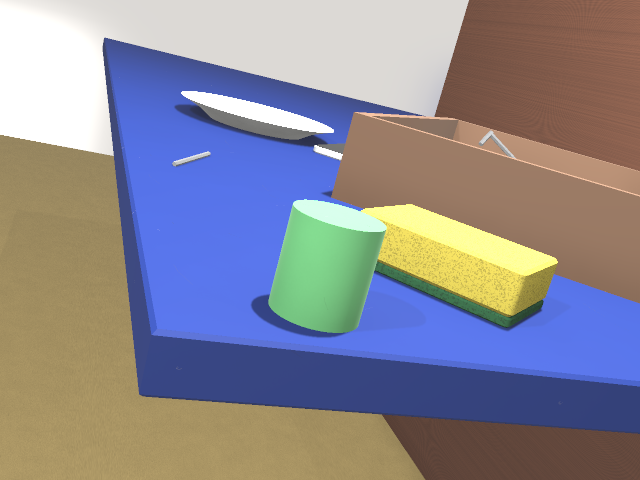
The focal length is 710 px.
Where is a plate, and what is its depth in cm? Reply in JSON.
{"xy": [256, 114], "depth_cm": 99.1}
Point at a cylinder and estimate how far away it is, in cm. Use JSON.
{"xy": [326, 266], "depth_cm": 30.6}
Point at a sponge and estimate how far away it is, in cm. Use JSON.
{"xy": [462, 264], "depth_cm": 39.5}
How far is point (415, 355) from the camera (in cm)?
31.5
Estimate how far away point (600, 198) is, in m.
0.52
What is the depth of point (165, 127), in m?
0.74
